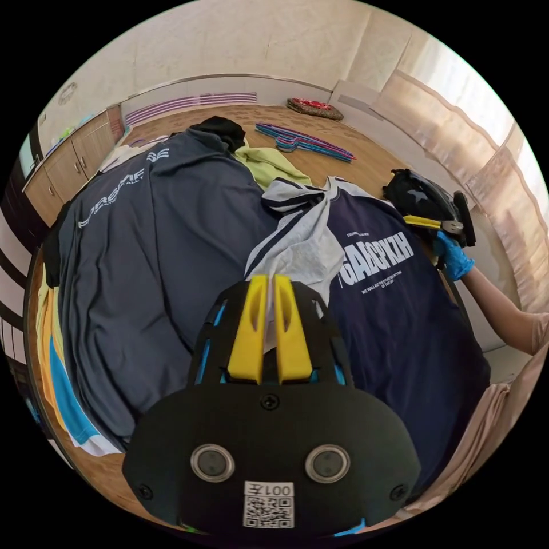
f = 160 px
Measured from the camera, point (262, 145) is 0.511 m away.
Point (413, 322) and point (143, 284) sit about 0.448 m from each other.
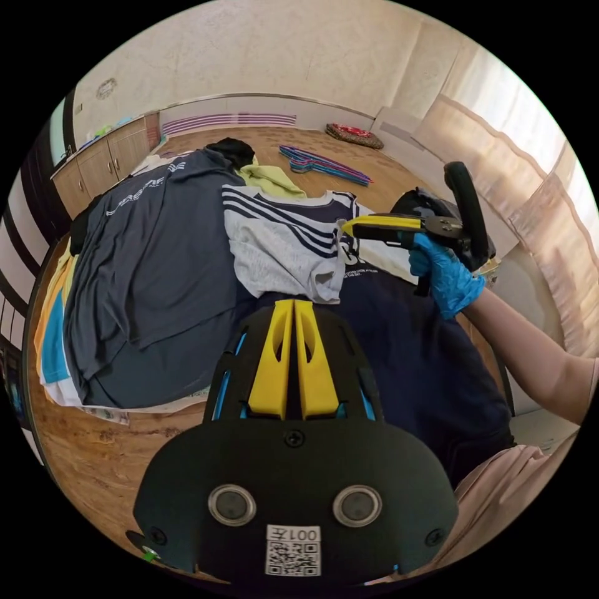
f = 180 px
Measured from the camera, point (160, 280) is 0.224 m away.
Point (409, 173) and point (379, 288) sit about 1.657 m from each other.
